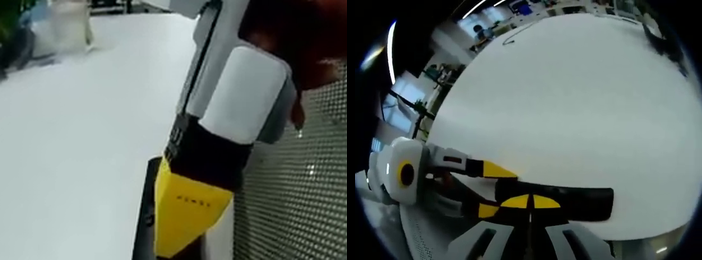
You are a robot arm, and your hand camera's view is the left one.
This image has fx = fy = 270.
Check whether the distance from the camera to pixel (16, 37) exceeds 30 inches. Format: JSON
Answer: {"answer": false}
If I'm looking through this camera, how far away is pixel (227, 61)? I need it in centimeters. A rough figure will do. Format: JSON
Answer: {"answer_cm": 9}
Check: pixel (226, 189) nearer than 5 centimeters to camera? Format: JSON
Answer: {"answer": false}
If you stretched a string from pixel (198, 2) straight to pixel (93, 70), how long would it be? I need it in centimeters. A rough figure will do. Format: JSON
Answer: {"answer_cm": 36}
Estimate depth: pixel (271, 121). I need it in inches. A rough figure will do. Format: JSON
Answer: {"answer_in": 4}
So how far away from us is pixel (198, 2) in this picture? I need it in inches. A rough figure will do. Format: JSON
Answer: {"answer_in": 5}
